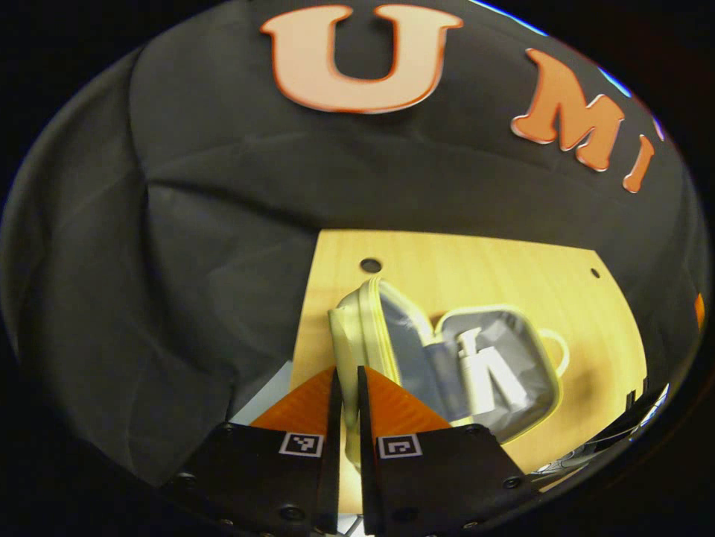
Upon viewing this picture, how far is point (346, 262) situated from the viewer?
0.63m

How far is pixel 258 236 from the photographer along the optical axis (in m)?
0.64

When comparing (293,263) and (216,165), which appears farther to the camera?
(293,263)

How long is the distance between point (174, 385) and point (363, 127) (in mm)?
883

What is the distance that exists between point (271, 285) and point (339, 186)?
1.364ft

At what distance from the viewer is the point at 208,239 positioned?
1.869 ft

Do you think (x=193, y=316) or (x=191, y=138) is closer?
(x=191, y=138)

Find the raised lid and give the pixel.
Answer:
(352,328)

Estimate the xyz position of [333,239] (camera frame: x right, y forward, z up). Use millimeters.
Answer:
(-70, 686, 98)

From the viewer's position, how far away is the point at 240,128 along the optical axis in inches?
14.96

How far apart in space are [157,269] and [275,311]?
42.8 centimetres

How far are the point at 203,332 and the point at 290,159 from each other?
24.43 inches

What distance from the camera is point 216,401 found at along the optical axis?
0.63m

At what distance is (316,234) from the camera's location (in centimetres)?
69.1

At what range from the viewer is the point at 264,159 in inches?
17.96

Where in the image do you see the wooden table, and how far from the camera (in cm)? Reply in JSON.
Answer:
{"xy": [471, 268], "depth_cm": 62.5}

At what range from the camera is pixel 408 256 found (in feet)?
2.13

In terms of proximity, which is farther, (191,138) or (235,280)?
(235,280)

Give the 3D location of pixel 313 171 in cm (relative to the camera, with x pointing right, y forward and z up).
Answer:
(-9.8, 48.9, 24.8)
